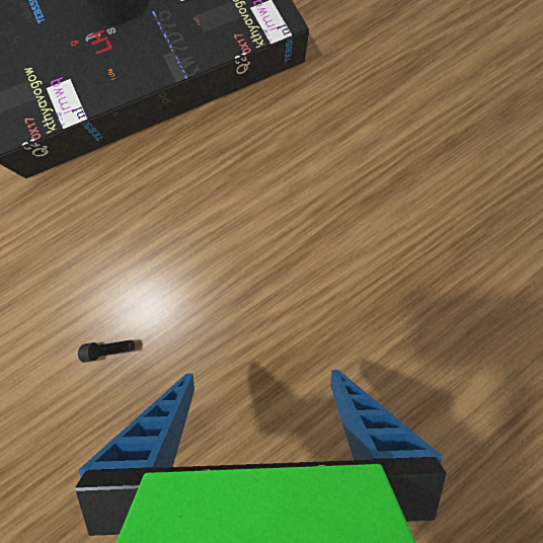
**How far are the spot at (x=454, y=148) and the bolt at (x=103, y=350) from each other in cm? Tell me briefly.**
Approximately 30.2 cm.

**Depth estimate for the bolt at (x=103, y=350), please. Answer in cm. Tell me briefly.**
It's about 17.7 cm away.

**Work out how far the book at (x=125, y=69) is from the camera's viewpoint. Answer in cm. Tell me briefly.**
It's roughly 19.2 cm from the lens.

